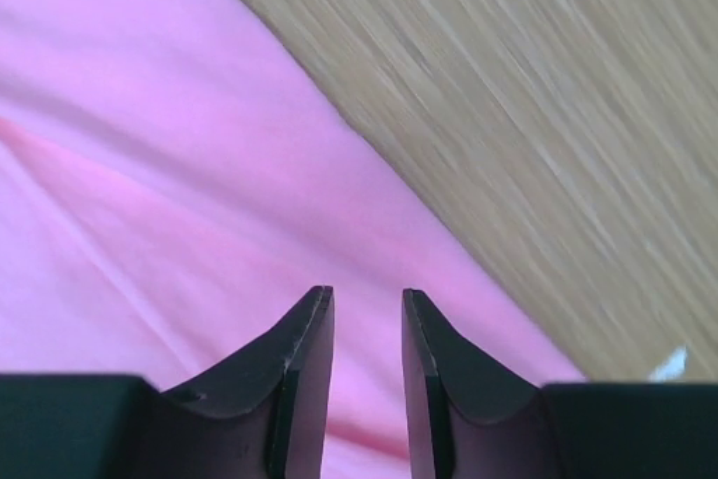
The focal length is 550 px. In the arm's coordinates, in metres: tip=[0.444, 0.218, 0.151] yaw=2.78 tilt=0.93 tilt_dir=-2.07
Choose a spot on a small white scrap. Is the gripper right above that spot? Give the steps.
Small white scrap: at (672, 369)
Going straight down, the gripper lands at: (322, 282)
Gap right in the image ~ 0.202 m
Gap up in the image ~ -0.050 m
Image right, in the arm's axes = (cos(yaw), sin(yaw)) = (cos(2.78), sin(2.78)) = (-0.935, 0.354)
Image up, in the arm's axes = (-sin(yaw), cos(yaw)) = (-0.354, -0.935)
Move = gap right * image right + gap up * image up = 0.202 * (-0.935, 0.354) + (-0.050) * (-0.354, -0.935) = (-0.171, 0.118) m
Goal = tip + move = (0.444, 0.218) + (-0.171, 0.118) = (0.273, 0.336) m
Length of the move = sqrt((-0.171)**2 + 0.118**2) = 0.208 m
Lined up (within 0.02 m)? 0.208 >= 0.02, so no
